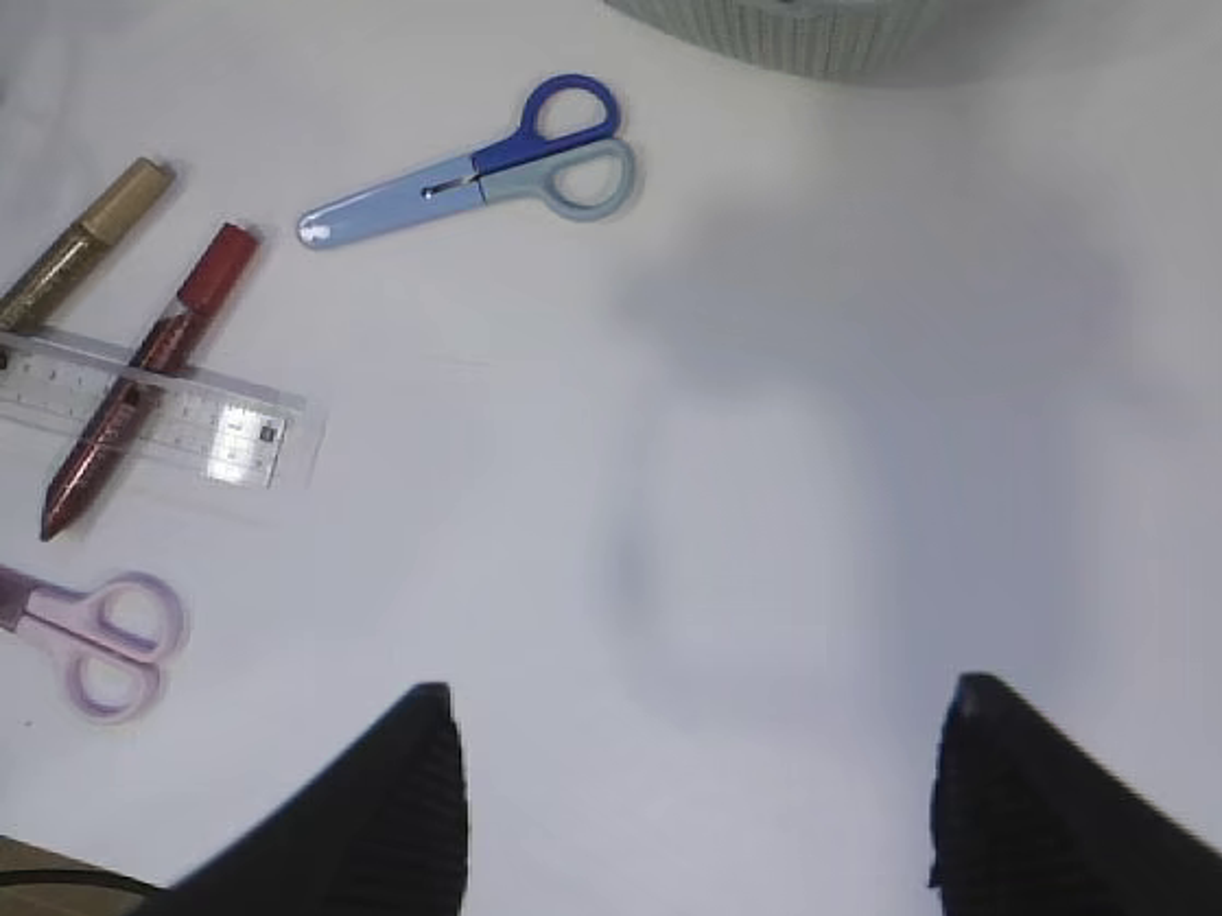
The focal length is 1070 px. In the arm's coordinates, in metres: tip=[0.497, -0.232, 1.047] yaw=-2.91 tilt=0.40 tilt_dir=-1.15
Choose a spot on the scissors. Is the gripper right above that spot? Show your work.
Scissors: pixel (71, 624)
Where the gripper would land: (739, 530)
Gap right in the image ≈ -0.240 m
Gap up in the image ≈ -0.034 m
Image right, in the arm's axes = (cos(yaw), sin(yaw)) = (cos(-2.91), sin(-2.91)) = (-0.973, -0.230)
Image up, in the arm's axes = (-sin(yaw), cos(yaw)) = (0.230, -0.973)
Move = gap right · image right + gap up · image up = -0.240 · (-0.973, -0.230) + (-0.034) · (0.230, -0.973) = (0.226, 0.088) m
Target = tip + move = (0.497, -0.232) + (0.226, 0.088) = (0.723, -0.144) m
Length of the move = √(0.226² + 0.088²) = 0.243 m
Lined up (within 0.02 m)? 0.243 ≥ 0.02, so no
